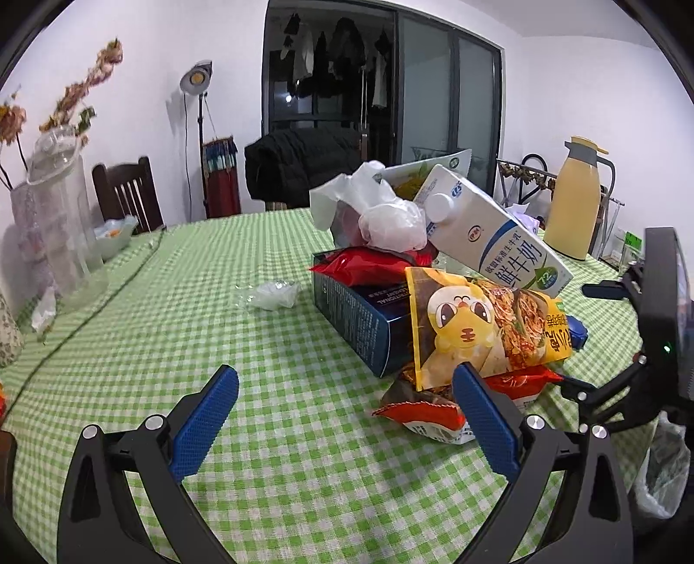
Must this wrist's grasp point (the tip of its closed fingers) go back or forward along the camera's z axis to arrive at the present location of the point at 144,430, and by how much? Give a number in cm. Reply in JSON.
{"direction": "back", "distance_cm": 7.5}

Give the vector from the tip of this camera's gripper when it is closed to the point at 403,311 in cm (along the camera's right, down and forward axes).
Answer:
(4.3, -2.1, 5.6)

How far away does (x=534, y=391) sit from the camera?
0.15 m

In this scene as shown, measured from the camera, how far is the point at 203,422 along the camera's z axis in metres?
0.07

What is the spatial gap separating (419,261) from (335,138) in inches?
40.93

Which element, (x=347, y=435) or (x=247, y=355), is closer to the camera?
(x=347, y=435)

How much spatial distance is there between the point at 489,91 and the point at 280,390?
3.06 meters

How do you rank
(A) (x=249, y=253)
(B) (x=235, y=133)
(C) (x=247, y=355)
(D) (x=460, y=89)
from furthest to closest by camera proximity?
(D) (x=460, y=89) > (B) (x=235, y=133) > (A) (x=249, y=253) > (C) (x=247, y=355)

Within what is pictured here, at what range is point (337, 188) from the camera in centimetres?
21.6

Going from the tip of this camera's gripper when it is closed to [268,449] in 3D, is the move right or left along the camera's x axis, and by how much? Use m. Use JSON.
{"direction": "left", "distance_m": 0.050}

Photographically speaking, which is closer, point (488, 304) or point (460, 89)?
point (488, 304)

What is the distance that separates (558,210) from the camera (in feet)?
1.54

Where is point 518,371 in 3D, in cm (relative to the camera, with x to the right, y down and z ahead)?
(12.4, 5.6, 15.4)

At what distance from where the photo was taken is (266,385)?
0.20 metres

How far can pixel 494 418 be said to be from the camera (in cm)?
7.1

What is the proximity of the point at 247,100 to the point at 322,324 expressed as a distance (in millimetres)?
1828

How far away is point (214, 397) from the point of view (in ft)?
0.28

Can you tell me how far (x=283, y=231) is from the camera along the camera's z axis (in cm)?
50.9

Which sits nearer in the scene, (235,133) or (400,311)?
(400,311)

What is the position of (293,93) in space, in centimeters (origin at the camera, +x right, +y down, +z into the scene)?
(-64.7, -255.6, 268.9)

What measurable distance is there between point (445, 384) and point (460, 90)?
8.963 feet

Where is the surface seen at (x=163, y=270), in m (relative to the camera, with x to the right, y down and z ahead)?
(-0.294, -0.035, 0.363)

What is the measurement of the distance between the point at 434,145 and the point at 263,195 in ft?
5.75

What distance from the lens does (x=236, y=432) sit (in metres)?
0.16

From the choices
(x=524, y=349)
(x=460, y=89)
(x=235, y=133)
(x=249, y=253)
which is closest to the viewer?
(x=524, y=349)

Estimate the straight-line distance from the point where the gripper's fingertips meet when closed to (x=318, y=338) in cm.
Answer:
12.1

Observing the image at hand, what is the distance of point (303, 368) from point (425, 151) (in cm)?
238.1
